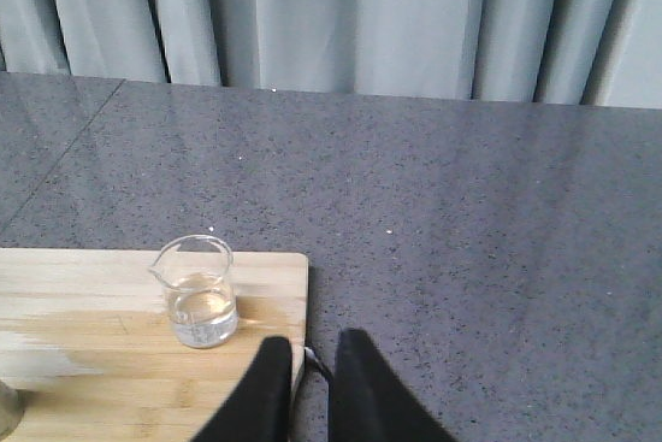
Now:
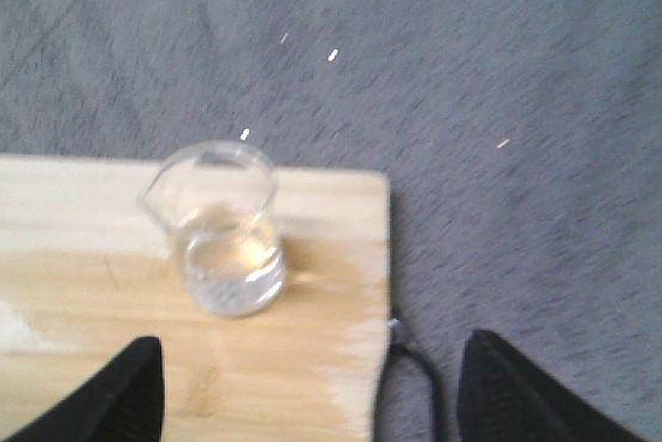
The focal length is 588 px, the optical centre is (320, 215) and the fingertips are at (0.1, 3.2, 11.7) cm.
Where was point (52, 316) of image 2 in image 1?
[84, 352]
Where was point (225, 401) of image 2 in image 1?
[199, 398]
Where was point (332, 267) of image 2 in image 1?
[269, 314]
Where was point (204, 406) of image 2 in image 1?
[185, 401]
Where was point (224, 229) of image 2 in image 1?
[199, 290]
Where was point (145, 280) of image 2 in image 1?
[145, 327]
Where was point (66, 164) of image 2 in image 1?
[86, 253]
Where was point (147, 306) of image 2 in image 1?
[147, 343]
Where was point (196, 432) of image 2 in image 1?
[181, 416]
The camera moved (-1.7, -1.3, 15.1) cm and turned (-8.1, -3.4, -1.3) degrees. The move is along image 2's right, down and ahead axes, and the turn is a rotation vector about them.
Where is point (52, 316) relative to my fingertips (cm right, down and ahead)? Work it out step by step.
Same point in image 1: (84, 352)
Lens distortion: small
Without the rotation = (84, 352) rotated by (8.1, 3.4, 1.3) degrees = (126, 260)
Shift in x = 126 − 52 = 74 px
Pixels from centre = 126 − 320 = -194 px
Depth = (focal length × move right − pixels from centre × move ahead) ÷ shift = (588 × (-1.7) − (-194) × 15.1) ÷ 74 = (-999.6 − (-2929.4)) ÷ 74 = 1929.8 ÷ 74 = 26.1 cm
Right of the camera = (x − centre x) × depth ÷ focal length = (52 − 320) × 26.1 ÷ 588 = -11.9 cm
Down from the camera = (y − centre y) × depth ÷ focal length = (316 − 215) × 26.1 ÷ 588 = 4.5 cm
Offset = (right, down, depth) − fingertips = (-11.9, 4.5, 26.1) − (0.1, 3.2, 11.7) = (-12.0, 1.3, 14.4) cm
Between the fingers? no
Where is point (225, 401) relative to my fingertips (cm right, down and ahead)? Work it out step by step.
Same point in image 1: (199, 398)
Lens distortion: small
Without the rotation = (199, 398) rotated by (8.1, 3.4, 1.3) degrees = (235, 306)
Shift in y = 306 − 401 = -95 px
Pixels from centre = 306 − 215 = 91 px
Depth = (focal length × move down − pixels from centre × move ahead) ÷ shift = (588 × (-1.3) − 91 × 15.1) ÷ (-95) = (-764.4 − 1374.1) ÷ (-95) = -2138.5 ÷ (-95) = 22.5 cm
Right of the camera = (x − centre x) × depth ÷ focal length = (225 − 320) × 22.5 ÷ 588 = -3.6 cm
Down from the camera = (y − centre y) × depth ÷ focal length = (401 − 215) × 22.5 ÷ 588 = 7.1 cm
Offset = (right, down, depth) − fingertips = (-3.6, 7.1, 22.5) − (0.1, 3.2, 11.7) = (-3.7, 3.9, 10.8) cm
Between the fingers? no
